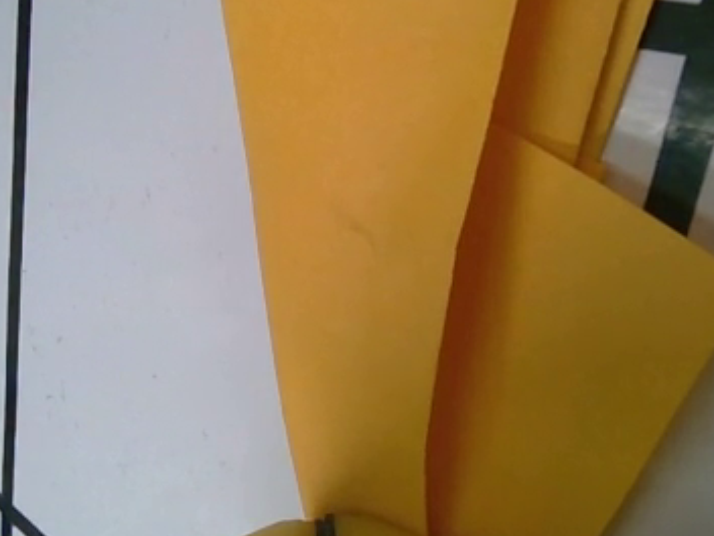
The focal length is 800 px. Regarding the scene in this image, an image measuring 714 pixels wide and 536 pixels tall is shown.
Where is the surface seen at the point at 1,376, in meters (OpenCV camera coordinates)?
(-0.065, 0.020, 0.142)

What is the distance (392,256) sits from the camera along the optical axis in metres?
0.081

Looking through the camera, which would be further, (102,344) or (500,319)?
(102,344)

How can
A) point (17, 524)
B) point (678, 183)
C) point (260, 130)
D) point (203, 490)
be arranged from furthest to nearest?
point (17, 524)
point (203, 490)
point (260, 130)
point (678, 183)

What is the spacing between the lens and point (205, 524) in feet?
0.366

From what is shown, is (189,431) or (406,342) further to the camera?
(189,431)

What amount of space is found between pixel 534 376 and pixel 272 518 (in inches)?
1.78

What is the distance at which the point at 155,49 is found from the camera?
0.103 m

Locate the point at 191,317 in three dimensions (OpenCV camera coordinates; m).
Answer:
(-0.022, 0.007, 0.107)

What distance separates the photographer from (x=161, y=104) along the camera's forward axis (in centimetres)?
10.4

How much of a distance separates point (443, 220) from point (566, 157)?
1.3 centimetres

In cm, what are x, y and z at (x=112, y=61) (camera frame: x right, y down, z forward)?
(-3.4, -2.9, 10.9)

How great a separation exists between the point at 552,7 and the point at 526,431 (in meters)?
0.038

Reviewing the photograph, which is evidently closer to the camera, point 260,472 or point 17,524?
point 260,472

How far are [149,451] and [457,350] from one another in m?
0.059

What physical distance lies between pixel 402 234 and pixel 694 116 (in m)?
0.028

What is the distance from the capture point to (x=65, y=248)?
12.3 cm

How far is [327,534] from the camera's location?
8.3 cm

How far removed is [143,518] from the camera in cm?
12.1

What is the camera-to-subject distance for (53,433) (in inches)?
5.26

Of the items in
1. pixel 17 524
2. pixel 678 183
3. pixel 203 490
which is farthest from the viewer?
pixel 17 524

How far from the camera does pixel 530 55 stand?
70 millimetres
